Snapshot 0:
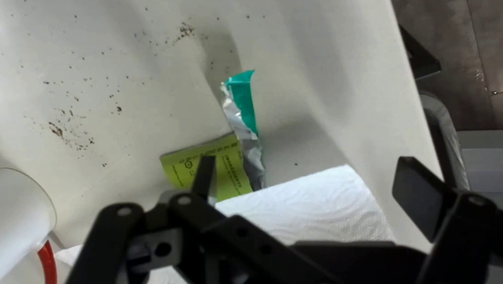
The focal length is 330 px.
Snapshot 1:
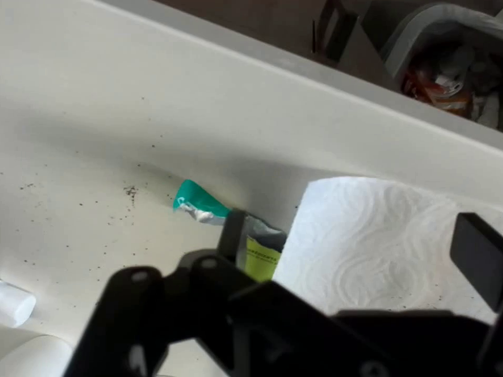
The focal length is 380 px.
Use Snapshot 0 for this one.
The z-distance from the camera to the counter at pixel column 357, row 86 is 17.9 cm.
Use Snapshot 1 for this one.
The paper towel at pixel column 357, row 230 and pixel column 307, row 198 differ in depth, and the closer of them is pixel column 307, row 198.
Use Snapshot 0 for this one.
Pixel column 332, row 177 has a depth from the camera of 19.1 cm.
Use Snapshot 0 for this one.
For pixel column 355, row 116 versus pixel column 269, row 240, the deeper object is pixel column 355, row 116.
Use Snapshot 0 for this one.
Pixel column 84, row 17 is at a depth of 20.3 cm.
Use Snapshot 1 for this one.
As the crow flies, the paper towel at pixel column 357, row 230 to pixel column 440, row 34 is 37.7 cm.
